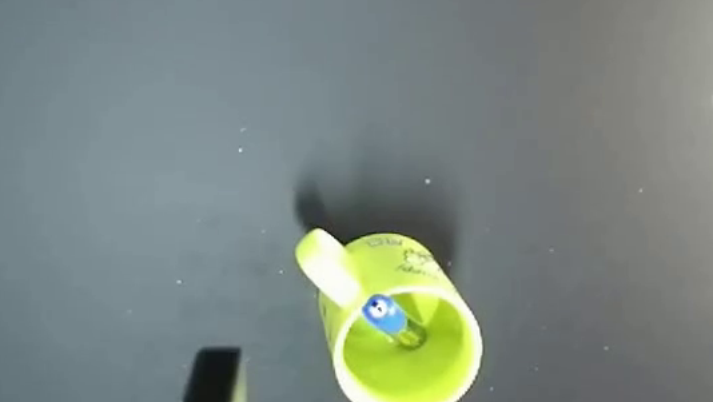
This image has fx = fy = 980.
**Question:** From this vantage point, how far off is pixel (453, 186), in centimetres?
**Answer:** It's 63.6 centimetres away.

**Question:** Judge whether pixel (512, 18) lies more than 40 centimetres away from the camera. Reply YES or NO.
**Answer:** YES

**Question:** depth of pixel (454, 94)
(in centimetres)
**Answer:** Maybe 61.6 centimetres.

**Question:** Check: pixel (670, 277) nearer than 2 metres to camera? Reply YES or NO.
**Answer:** YES

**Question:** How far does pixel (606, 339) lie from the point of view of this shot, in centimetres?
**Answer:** Depth: 69.1 centimetres.

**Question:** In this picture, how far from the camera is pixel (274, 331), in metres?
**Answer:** Depth: 0.648 metres.

